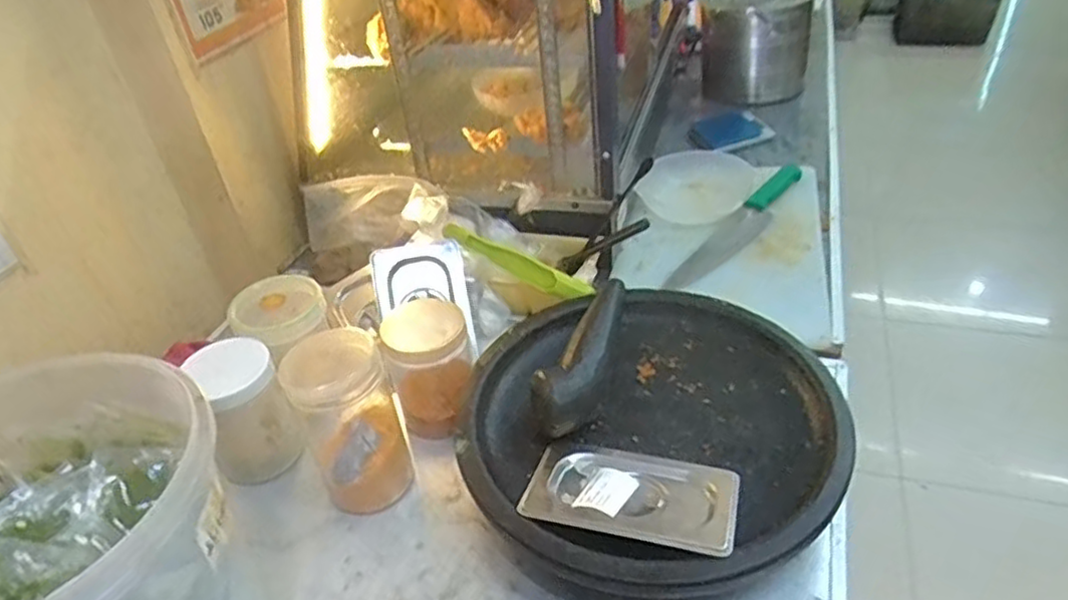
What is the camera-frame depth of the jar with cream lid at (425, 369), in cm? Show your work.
Opposite edges: (414, 299), (448, 437)
True size across the line of sight ≈ 15.5 cm
Apparent size = √((448 - 414)² + (437 - 299)²) = 142 px
Focal length ≈ 700 px
Distance from the camera = focal length · true size / apparent size = 700 · 15.5 / 142 = 76.4 cm
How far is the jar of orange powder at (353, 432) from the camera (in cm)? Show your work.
Opposite edges: (315, 334), (389, 507)
True size across the line of sight ≈ 18.6 cm
Apparent size = √((389 - 315)² + (507 - 334)²) = 188 px
Distance from the camera = focal length · true size / apparent size = 700 · 18.6 / 188 = 69.3 cm
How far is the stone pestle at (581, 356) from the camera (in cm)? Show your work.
Opposite edges: (605, 283), (564, 436)
True size across the line of sight ≈ 17.2 cm
Apparent size = √((605 - 564)² + (436 - 283)²) = 158 px
Distance from the camera = focal length · true size / apparent size = 700 · 17.2 / 158 = 76.2 cm
